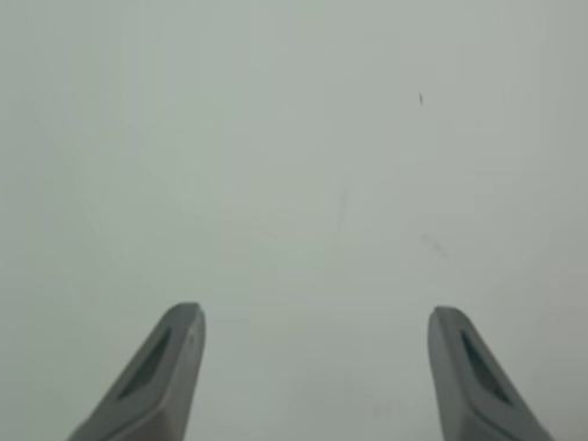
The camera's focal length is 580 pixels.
> Camera distance of the surface at x=304, y=358? Reply in plain English.
Looking through the camera, the surface at x=304, y=358 is about 69.5 cm away.
> which of the surface at x=55, y=342 and the surface at x=11, y=1 does the camera see from farther away
Reply in plain English.
For the surface at x=55, y=342 versus the surface at x=11, y=1, the deeper object is the surface at x=55, y=342.
> Any idea how far the surface at x=479, y=355 is from the surface at x=11, y=1? Reply in plain English.
Taking depth into account, the surface at x=479, y=355 and the surface at x=11, y=1 are 67.5 cm apart.
> I'd like to know the distance between the surface at x=542, y=364 and the surface at x=216, y=48. Reply in plain English.
The estimated distance from the surface at x=216, y=48 to the surface at x=542, y=364 is 51.4 cm.
